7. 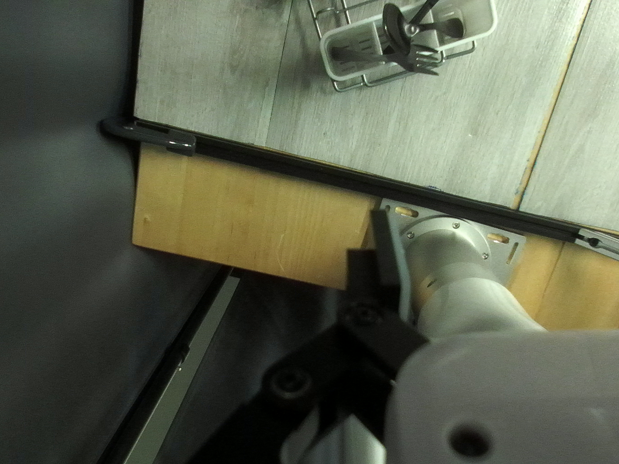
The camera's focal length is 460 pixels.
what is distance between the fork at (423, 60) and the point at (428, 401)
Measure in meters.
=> 0.378
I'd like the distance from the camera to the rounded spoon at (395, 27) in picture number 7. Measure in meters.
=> 0.371
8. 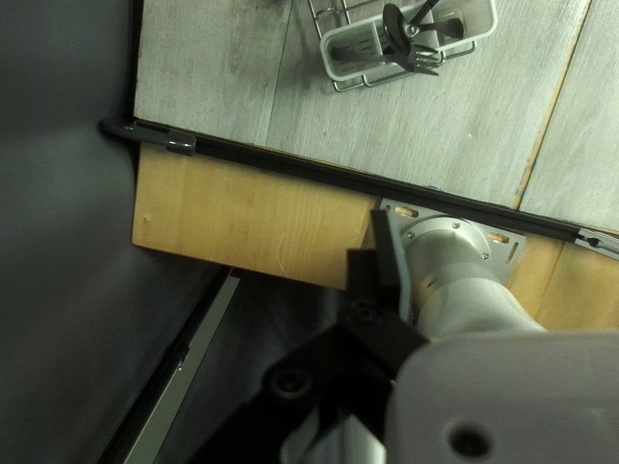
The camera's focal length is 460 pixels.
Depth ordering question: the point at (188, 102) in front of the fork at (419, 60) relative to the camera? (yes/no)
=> no
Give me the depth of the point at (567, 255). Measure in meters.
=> 0.567
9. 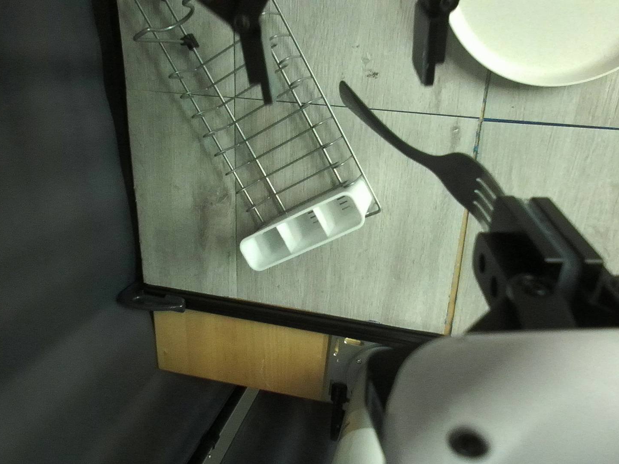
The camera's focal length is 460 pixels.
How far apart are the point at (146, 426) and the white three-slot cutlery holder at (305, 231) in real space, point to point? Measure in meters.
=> 0.447
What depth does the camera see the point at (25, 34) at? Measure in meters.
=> 0.551
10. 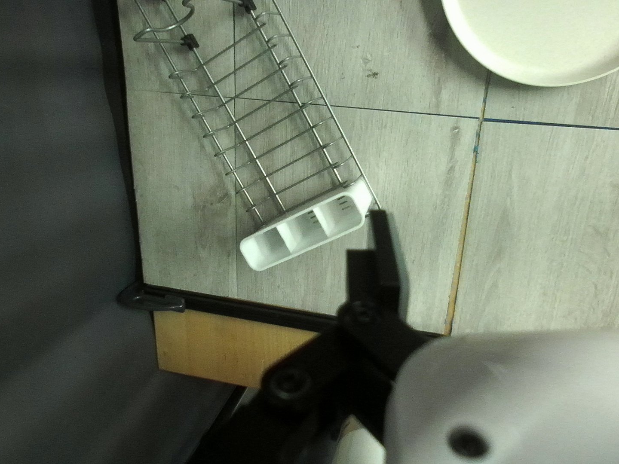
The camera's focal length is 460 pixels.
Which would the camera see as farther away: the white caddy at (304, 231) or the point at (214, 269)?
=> point at (214, 269)
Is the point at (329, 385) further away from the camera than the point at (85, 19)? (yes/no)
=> no
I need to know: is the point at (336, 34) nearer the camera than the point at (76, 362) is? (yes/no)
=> yes
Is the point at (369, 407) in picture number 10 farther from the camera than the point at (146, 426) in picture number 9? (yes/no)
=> no
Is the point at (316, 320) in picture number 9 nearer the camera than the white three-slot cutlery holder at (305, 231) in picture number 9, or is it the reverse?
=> white three-slot cutlery holder at (305, 231) in picture number 9
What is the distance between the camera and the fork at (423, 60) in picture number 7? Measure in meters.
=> 0.396
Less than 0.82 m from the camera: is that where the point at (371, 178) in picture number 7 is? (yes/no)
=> yes
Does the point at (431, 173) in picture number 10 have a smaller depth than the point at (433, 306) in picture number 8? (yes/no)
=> no
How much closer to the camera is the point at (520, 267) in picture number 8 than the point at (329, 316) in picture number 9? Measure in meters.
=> 0.100
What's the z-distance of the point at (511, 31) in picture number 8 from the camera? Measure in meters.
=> 0.492
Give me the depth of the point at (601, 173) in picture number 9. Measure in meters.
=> 0.517
